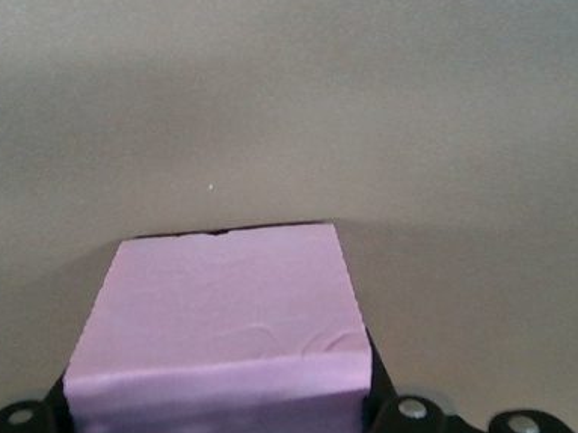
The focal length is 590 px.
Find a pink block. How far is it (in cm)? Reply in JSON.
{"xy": [218, 374], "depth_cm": 11.0}
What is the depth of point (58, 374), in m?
0.183
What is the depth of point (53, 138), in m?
0.164
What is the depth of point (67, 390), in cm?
11.0
